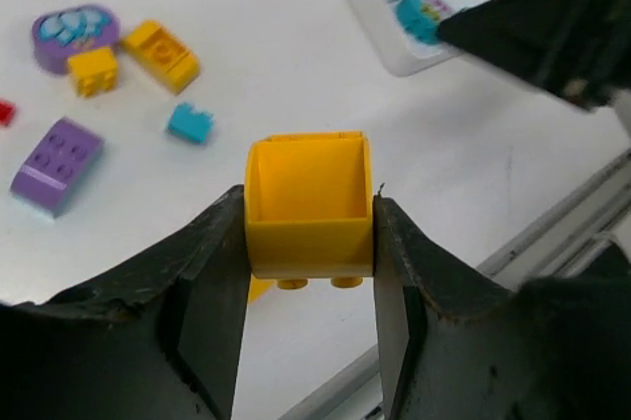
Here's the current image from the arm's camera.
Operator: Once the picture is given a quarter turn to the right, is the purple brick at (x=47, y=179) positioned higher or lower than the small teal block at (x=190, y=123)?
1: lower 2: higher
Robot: 2: higher
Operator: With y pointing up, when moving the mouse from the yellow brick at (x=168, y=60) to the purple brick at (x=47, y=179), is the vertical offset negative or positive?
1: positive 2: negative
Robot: 2: negative
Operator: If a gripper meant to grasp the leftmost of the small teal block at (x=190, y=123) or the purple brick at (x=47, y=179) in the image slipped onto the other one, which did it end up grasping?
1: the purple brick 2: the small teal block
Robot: 2: the small teal block
